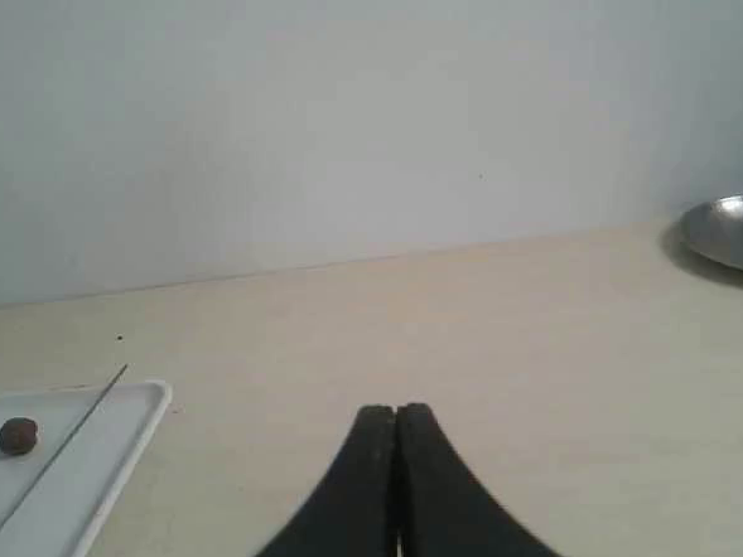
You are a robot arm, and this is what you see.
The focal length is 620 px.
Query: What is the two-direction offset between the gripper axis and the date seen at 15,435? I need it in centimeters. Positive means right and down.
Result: (-26.3, 18.9)
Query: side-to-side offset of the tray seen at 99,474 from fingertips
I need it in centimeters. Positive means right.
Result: -19.3
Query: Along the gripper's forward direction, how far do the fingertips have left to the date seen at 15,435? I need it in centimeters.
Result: 28.4
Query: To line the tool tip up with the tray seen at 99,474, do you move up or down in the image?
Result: down
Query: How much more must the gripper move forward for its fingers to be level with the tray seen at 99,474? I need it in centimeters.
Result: 25.4
